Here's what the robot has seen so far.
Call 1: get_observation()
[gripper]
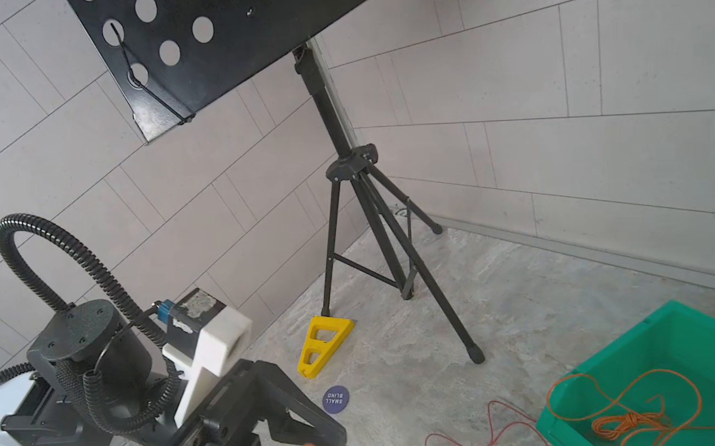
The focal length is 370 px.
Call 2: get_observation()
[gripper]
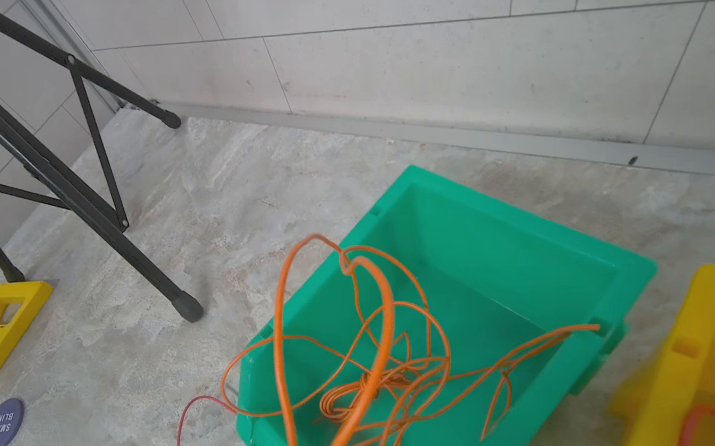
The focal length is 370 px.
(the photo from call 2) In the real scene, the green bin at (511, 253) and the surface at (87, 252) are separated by 18.5 inches, point to point.
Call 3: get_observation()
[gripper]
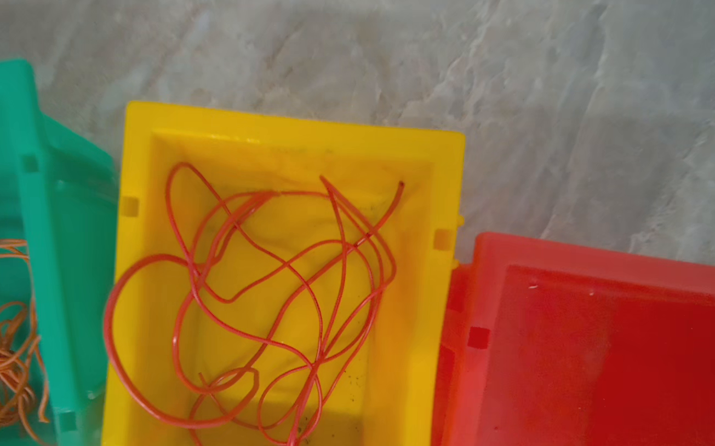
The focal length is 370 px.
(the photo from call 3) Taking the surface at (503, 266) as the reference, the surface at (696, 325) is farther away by 1.7 inches.
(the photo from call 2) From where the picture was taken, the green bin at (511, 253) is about 8.5 inches away.
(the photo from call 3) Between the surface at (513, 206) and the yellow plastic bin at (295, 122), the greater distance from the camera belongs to the surface at (513, 206).
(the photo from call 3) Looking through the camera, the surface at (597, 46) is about 9.5 inches away.
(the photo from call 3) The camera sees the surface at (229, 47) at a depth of 8.3 inches.
